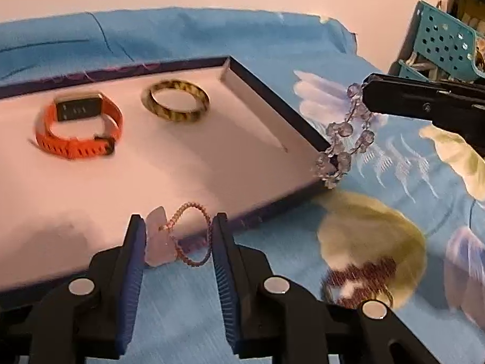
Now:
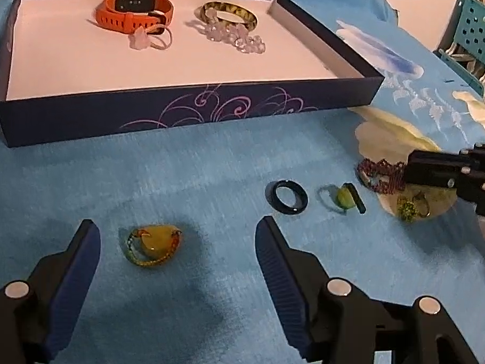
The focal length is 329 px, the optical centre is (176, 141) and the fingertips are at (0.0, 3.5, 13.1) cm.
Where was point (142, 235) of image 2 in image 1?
out of view
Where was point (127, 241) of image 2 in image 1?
out of view
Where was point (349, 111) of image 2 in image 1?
[311, 204]
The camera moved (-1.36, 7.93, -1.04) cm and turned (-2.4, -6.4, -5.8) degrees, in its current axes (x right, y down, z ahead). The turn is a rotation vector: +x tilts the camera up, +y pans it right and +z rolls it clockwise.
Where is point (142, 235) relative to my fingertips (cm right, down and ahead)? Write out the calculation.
Same point in image 1: out of view, so can't triangulate
Depth ≈ 13.7 cm
Right of the camera = (x - centre x) × depth / focal length = (142 - 176) × 13.7 / 329 = -1.4 cm
Down from the camera = (y - centre y) × depth / focal length = (235 - 141) × 13.7 / 329 = 3.9 cm
From the fingertips = (right, down, depth) - fingertips = (-1.4, 3.9, 13.7) - (0.0, 3.5, 13.1) = (-1.4, 0.4, 0.6) cm
If I closed now, would that point be between the fingertips? yes
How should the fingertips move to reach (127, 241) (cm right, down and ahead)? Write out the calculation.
Same point in image 1: out of view, so can't triangulate
Depth ≈ 14.0 cm
Right of the camera ≈ -2.2 cm
Down from the camera ≈ 4.5 cm
From the fingertips = (right, down, depth) - fingertips = (-2.2, 4.5, 14.0) - (0.0, 3.5, 13.1) = (-2.2, 1.0, 0.9) cm
If I closed now, would that point be between the fingertips? maybe
